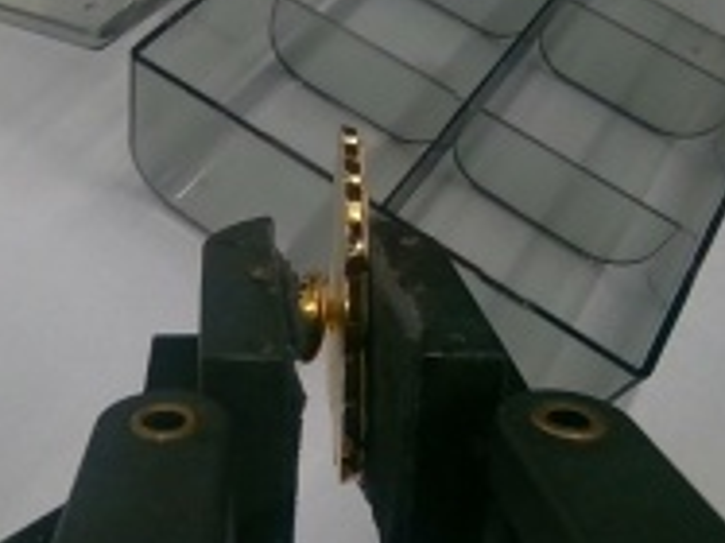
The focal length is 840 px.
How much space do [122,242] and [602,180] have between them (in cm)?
12.5

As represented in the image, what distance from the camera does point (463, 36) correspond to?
0.272m

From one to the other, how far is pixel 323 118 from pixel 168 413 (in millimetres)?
177

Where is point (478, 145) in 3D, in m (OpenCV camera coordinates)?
(0.031, -0.035, 0.242)

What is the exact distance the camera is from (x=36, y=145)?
0.690ft

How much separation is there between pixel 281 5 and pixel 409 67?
0.129 ft

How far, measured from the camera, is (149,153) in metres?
0.196

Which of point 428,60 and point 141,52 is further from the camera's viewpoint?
point 428,60

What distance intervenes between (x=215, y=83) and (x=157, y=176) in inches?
1.36

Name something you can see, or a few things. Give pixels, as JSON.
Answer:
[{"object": "clear compartment box", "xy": [513, 63]}]

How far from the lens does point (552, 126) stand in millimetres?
259

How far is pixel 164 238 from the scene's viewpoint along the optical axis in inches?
8.06

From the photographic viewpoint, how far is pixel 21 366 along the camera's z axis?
17.7 centimetres

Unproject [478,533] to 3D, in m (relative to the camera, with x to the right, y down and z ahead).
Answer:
(0.010, 0.024, 0.078)

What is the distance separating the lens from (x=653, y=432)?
0.211 metres

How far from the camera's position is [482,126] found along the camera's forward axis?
0.248m

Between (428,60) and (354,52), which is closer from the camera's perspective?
(354,52)

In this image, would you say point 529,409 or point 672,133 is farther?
point 672,133
